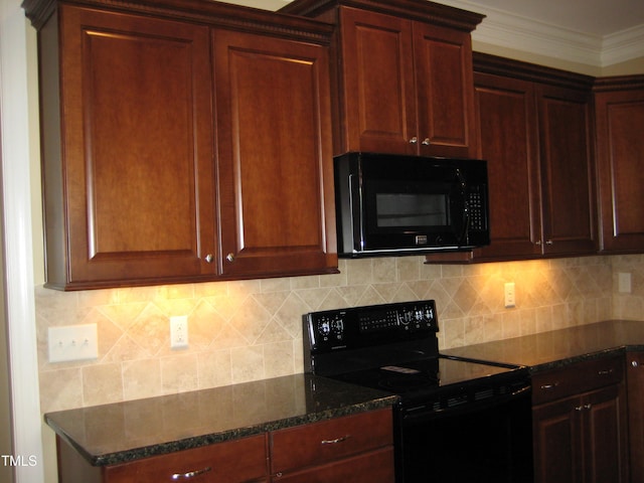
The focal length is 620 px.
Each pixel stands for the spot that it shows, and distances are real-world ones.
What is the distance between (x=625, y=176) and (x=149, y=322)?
8.34 ft

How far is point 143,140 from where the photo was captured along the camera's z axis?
1896mm

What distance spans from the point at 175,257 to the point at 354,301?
99cm

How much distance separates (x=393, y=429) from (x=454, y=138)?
119 cm

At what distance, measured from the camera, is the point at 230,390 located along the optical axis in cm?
225

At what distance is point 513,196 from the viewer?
290cm

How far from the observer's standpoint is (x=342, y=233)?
2.29 meters

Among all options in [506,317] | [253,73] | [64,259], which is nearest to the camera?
[64,259]

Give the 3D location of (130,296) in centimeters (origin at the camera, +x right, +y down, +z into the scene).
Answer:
(-67, 19, 215)

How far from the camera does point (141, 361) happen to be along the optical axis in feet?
7.09

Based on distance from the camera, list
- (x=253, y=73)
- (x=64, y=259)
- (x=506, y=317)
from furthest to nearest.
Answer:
(x=506, y=317)
(x=253, y=73)
(x=64, y=259)

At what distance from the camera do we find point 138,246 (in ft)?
6.15

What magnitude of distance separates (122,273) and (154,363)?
479 mm

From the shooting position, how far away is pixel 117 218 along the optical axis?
1.84m

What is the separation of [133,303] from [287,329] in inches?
24.9

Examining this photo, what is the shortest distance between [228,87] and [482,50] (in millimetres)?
1771

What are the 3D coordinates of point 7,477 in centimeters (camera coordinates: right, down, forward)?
(-105, 79, 205)

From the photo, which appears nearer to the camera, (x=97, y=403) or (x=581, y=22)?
(x=97, y=403)

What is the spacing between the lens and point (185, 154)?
77.5 inches

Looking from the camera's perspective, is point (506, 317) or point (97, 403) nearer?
point (97, 403)

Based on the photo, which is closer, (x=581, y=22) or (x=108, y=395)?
(x=108, y=395)

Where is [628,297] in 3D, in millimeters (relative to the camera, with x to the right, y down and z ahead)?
(1857, 338, 3729)

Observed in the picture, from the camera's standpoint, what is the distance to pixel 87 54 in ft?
5.98
